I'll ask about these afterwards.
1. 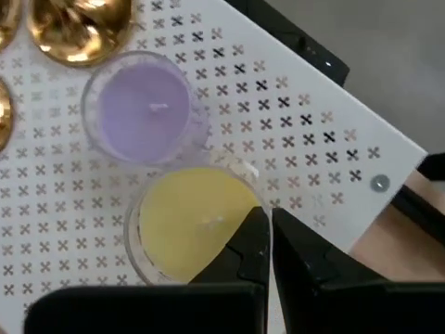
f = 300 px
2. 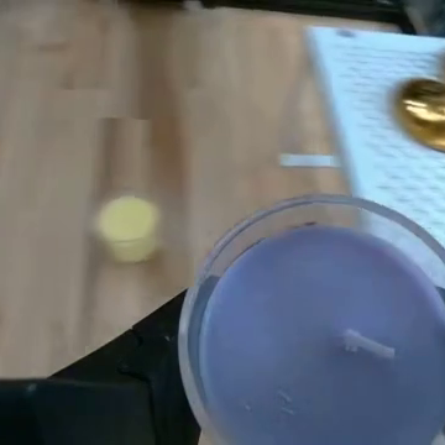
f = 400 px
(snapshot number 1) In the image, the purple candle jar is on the left.
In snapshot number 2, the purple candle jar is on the right.
